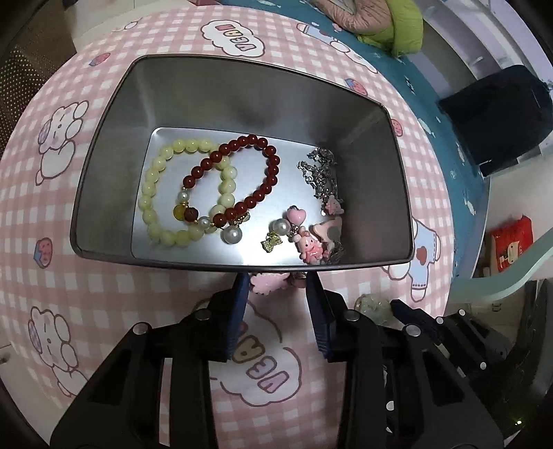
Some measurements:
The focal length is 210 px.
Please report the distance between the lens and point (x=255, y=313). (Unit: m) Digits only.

0.124

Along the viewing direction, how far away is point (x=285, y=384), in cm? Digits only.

11.9

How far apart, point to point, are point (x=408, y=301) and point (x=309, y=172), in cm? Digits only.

15.4

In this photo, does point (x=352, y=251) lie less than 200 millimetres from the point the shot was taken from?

Yes

